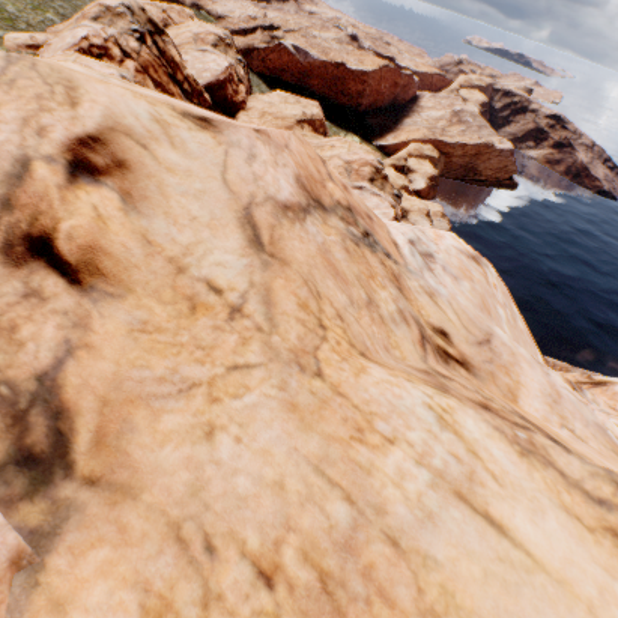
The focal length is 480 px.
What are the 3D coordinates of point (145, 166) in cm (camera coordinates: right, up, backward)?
(-223, 195, -614)

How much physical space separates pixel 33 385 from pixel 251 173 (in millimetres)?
4858

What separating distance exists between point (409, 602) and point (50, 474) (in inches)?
119

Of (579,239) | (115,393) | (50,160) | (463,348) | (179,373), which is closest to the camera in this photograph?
(115,393)

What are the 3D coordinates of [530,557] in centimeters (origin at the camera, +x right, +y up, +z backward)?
(215, -240, -537)

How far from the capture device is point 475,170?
79.6m

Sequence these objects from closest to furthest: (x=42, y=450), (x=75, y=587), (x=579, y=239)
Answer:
(x=75, y=587), (x=42, y=450), (x=579, y=239)

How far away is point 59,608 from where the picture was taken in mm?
3034

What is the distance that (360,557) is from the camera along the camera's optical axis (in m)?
4.40

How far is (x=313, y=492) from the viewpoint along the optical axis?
4.66m

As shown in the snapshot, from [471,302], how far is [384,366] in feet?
21.3

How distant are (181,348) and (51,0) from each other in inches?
2251

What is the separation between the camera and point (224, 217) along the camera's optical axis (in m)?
6.57

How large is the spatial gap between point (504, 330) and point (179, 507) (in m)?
12.2

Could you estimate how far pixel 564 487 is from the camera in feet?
21.6

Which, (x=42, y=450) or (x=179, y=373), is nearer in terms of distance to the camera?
(x=42, y=450)

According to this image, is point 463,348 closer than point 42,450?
No

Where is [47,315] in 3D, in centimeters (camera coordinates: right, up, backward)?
(-241, -5, -424)

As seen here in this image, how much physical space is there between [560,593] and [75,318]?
528 centimetres

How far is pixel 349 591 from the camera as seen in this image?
4.13 meters

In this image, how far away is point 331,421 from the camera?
5465 mm

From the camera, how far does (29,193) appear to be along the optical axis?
4.85m

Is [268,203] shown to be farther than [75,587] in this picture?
Yes
